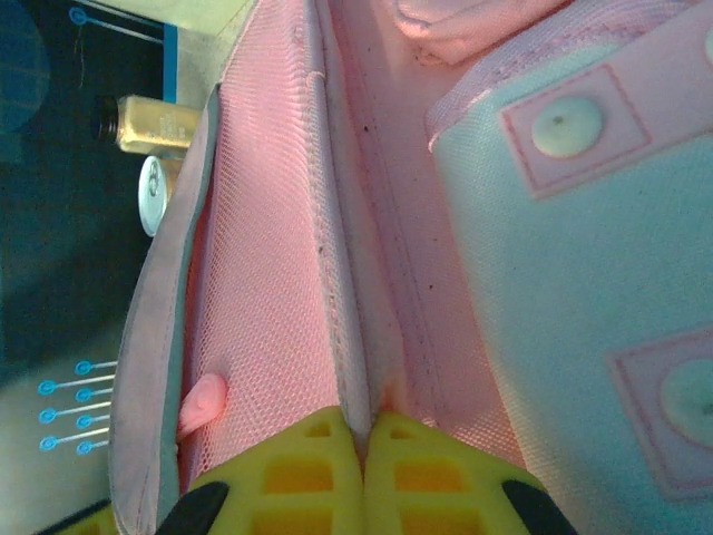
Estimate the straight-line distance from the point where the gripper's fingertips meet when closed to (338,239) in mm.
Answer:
43

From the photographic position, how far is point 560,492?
0.319ft

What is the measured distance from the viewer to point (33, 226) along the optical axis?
1.667 ft

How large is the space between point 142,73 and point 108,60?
4.0 cm

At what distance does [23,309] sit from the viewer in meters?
0.51

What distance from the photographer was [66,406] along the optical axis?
558mm

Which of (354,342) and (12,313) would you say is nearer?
(354,342)

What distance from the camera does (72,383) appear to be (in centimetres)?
55.9

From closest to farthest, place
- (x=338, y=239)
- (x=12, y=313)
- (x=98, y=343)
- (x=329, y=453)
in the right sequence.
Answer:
(x=329, y=453) → (x=338, y=239) → (x=12, y=313) → (x=98, y=343)

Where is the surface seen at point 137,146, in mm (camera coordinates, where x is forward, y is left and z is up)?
(402, 205, 117)

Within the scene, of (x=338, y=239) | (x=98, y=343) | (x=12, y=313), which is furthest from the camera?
(x=98, y=343)

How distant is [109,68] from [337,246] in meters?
0.59

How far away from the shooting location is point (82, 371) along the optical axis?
565mm

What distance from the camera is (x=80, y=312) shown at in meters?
0.55

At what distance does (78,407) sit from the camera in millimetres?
568

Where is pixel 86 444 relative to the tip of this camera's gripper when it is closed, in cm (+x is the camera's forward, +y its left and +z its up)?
(48.7, 36.7, -19.7)

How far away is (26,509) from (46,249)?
329 millimetres

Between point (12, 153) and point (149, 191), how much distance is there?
0.674ft

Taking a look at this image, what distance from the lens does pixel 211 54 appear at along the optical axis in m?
0.45

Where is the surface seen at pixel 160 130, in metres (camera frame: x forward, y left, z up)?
(0.402, 0.183, 0.131)

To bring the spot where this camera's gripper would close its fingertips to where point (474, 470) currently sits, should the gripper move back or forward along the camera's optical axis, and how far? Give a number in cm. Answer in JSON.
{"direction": "back", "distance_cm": 2.8}

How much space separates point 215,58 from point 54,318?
0.37 m

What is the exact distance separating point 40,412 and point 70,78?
16.19 inches

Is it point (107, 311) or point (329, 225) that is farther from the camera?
point (107, 311)

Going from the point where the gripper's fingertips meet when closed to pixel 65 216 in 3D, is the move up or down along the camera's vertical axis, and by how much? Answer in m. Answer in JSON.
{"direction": "up", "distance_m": 0.102}

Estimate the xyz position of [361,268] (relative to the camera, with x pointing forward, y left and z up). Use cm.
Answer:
(10.3, -0.1, 0.1)

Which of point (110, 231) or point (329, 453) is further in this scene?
point (110, 231)
